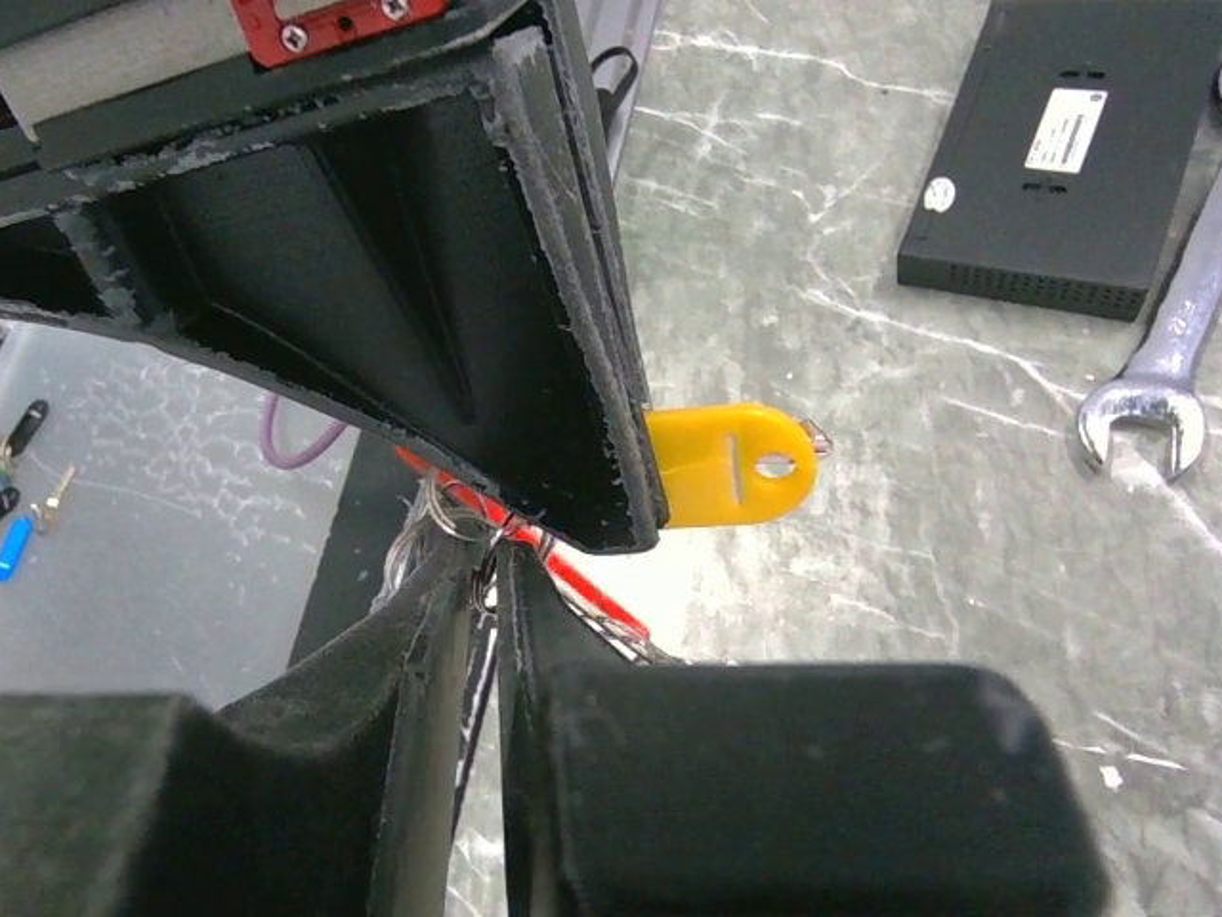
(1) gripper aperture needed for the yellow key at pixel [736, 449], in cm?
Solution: 2.4cm
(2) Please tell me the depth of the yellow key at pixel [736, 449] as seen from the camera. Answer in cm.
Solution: 12.8cm
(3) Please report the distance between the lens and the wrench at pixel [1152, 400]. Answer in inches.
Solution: 13.3in
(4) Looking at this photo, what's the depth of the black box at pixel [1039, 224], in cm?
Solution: 36.6cm
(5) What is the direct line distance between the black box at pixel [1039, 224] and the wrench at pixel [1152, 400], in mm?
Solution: 90mm
